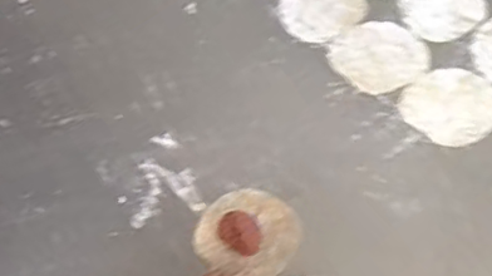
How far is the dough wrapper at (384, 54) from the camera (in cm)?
68.0
